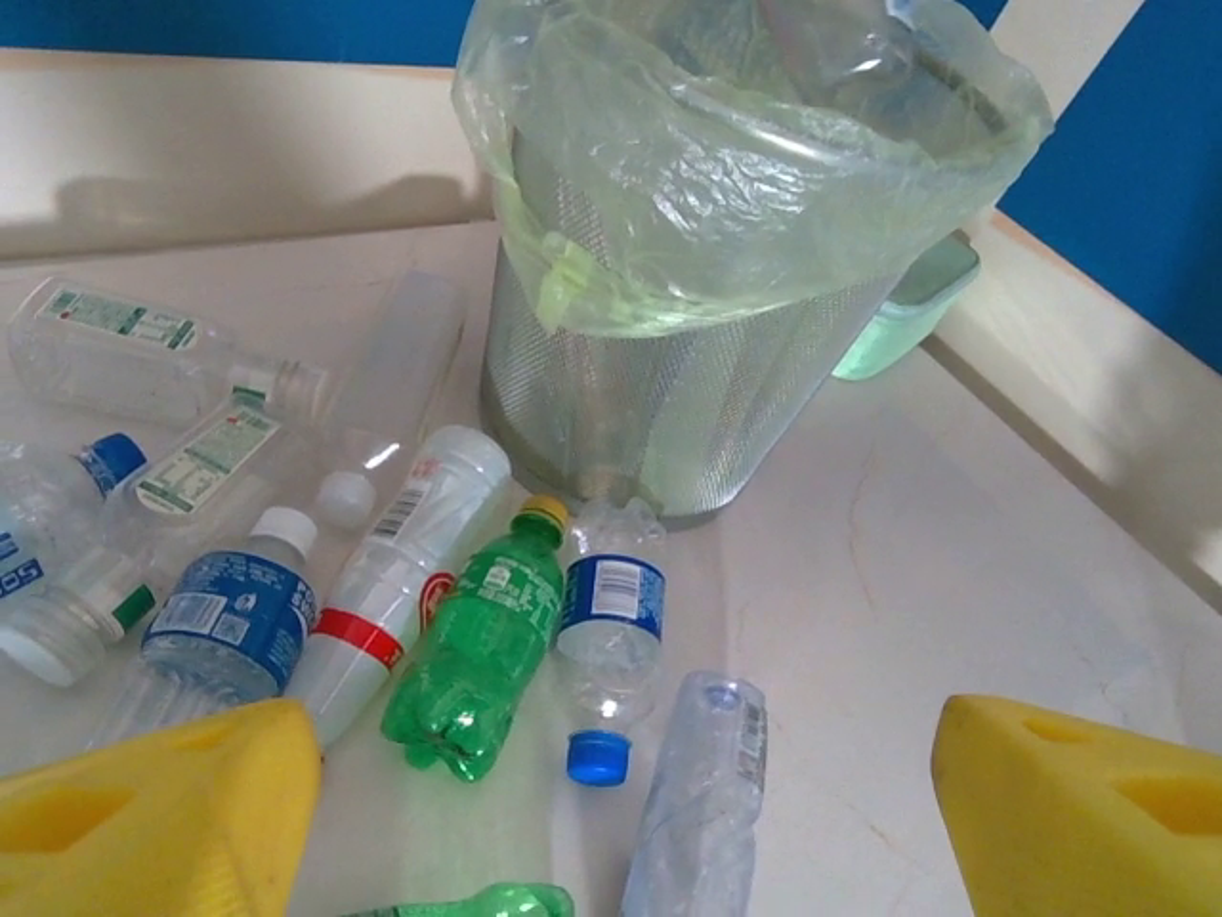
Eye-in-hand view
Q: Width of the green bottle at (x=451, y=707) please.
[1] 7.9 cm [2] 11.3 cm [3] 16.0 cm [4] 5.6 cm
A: [4]
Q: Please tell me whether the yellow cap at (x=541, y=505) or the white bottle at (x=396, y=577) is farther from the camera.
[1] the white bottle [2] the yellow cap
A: [2]
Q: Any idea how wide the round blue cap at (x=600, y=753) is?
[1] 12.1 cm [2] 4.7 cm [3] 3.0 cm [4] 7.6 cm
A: [3]
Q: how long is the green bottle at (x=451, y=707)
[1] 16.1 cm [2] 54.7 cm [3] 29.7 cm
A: [1]
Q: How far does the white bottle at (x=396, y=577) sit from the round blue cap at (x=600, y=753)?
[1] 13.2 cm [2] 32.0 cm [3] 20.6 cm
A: [1]
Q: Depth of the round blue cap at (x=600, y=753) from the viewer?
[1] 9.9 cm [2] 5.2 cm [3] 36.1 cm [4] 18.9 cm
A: [3]
